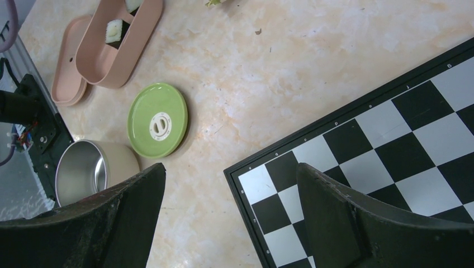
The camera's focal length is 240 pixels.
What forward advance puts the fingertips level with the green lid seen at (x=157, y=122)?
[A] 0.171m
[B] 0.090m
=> [A] 0.171m
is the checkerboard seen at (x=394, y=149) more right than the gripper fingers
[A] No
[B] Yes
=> [B] Yes
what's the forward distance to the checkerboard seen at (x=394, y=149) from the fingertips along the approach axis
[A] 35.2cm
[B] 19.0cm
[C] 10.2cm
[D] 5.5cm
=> [D] 5.5cm
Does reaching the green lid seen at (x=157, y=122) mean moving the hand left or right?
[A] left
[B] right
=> [A] left
